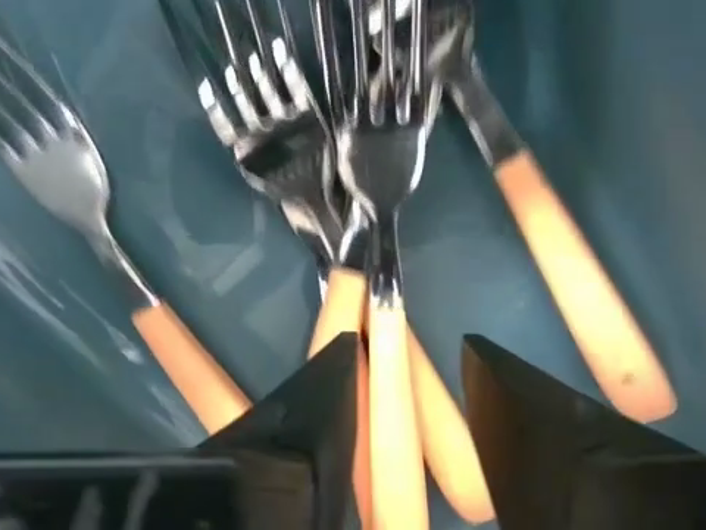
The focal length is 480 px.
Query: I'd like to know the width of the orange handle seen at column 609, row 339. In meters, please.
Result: I'd say 0.017 m.
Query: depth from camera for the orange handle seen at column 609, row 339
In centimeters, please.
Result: It's roughly 14.4 cm from the lens.
